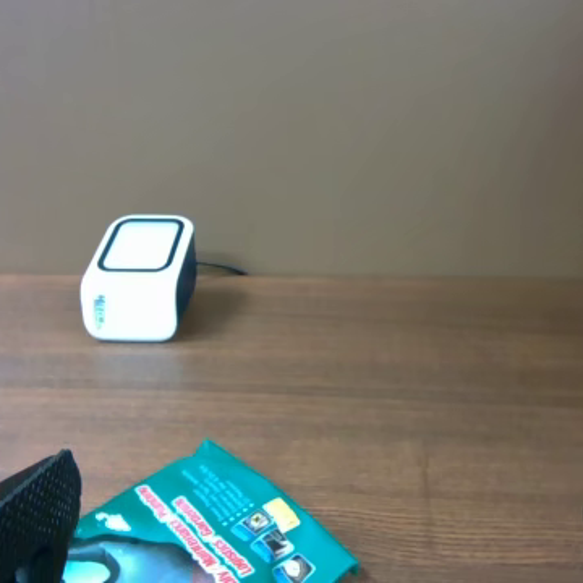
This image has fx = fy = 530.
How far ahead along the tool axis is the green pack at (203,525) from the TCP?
roughly 12.9 cm
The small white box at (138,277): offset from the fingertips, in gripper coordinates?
18.3 cm to the left, 12.0 cm down and 37.2 cm forward
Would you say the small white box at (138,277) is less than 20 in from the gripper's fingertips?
yes
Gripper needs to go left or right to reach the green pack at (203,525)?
left
